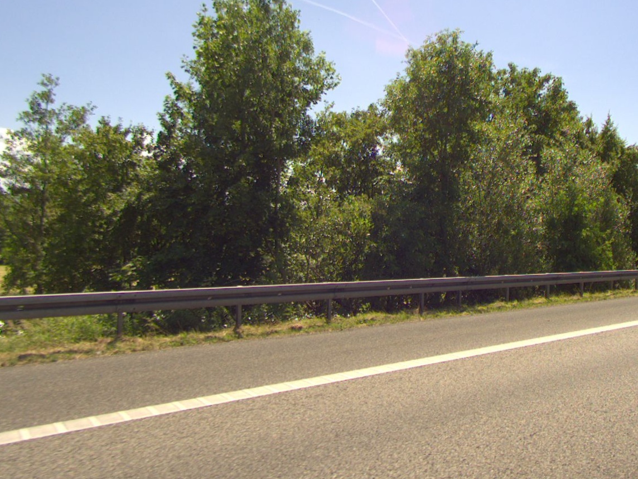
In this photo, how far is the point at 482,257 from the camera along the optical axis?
17474 millimetres

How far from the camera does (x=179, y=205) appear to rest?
49.2 feet

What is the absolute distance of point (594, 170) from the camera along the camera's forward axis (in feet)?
68.3

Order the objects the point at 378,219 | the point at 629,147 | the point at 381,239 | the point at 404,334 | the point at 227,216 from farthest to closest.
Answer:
the point at 629,147 → the point at 378,219 → the point at 381,239 → the point at 227,216 → the point at 404,334

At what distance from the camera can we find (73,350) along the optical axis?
7.76 metres

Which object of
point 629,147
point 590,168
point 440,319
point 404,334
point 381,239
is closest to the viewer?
point 404,334

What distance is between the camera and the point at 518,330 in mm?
9549

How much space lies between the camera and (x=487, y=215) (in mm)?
19250

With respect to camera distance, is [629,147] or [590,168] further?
[629,147]

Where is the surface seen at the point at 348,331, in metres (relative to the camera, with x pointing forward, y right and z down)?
(9.44, 0.52, 1.52)

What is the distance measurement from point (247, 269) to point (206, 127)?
4129 mm

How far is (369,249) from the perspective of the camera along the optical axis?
47.8 ft

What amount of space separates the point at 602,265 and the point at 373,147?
9993mm

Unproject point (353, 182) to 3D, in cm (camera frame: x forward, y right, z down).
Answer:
(2307, 146, -226)

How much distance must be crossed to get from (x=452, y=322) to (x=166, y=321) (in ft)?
18.0

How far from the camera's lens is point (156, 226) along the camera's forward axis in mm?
17022

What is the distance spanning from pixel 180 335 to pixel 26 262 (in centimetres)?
1124

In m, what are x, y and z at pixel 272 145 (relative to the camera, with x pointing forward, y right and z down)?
(13.54, -1.08, -2.17)

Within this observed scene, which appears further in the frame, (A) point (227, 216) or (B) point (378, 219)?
(B) point (378, 219)

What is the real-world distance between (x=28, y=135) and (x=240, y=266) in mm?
8931

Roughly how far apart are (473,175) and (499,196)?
7.66ft

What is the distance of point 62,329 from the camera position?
10222mm

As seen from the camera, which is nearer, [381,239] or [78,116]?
[381,239]
